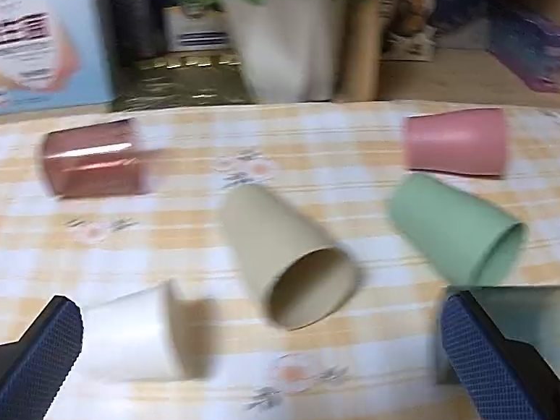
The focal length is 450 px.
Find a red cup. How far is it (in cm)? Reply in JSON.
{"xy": [469, 140], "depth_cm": 40.5}
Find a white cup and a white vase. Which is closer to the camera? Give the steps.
White cup: pixel (139, 336), depth ≈ 23.4 cm
White vase: pixel (288, 39), depth ≈ 52.4 cm
Depths: 23.4 < 52.4
Closer: white cup
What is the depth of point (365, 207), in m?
0.41
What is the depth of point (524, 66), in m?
0.69
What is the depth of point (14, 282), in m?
0.33
